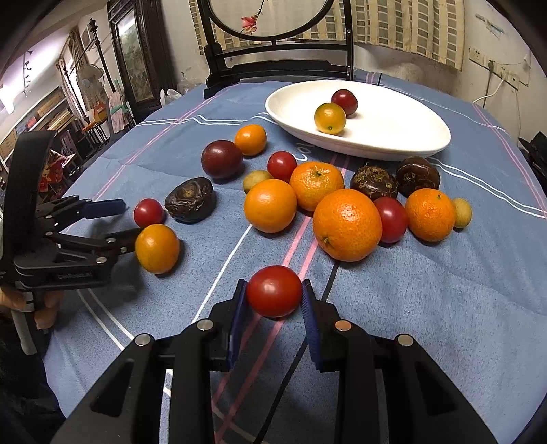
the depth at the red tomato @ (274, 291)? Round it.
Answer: 11 centimetres
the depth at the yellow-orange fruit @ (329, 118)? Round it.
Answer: 20 centimetres
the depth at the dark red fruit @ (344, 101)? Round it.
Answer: 23 centimetres
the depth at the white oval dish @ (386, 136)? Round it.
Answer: 22 centimetres
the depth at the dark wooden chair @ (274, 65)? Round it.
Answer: 39 centimetres
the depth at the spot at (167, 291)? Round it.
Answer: 14 centimetres
